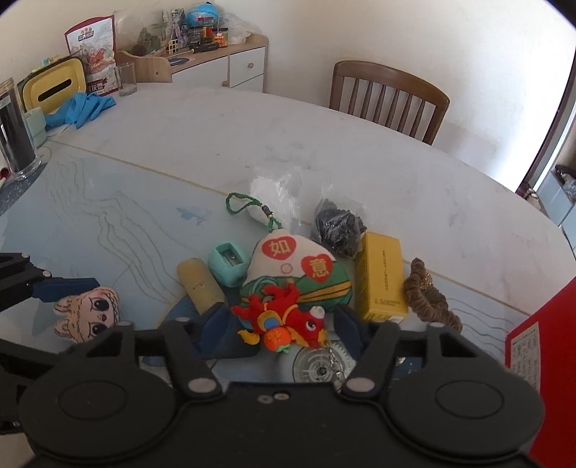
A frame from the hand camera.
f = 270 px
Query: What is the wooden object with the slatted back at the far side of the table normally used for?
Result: Sitting on
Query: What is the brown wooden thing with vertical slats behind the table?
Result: It is the back of a wooden chair.
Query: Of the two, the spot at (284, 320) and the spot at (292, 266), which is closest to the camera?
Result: The spot at (284, 320)
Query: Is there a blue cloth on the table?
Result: Yes, a blue cloth is lying near the far left of the table.
